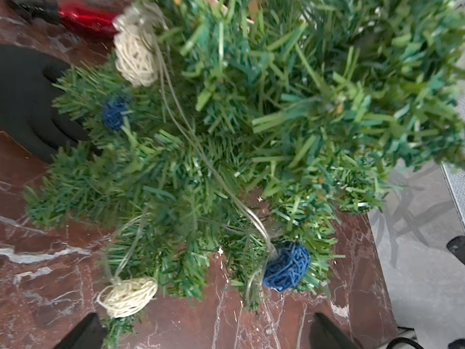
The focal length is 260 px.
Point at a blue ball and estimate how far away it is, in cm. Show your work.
Pixel: (284, 274)
Endpoints: (272, 289), (302, 245)
Span in pixels = √((302 - 272)² + (289 - 245)²) = 53 px
Physical span ≈ 2.9 cm
Distance = focal length × physical span / span in pixels = 260 × 2.9 / 53 = 14.2 cm
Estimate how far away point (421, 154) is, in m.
0.096
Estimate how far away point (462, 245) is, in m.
0.199
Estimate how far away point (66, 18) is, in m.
0.378
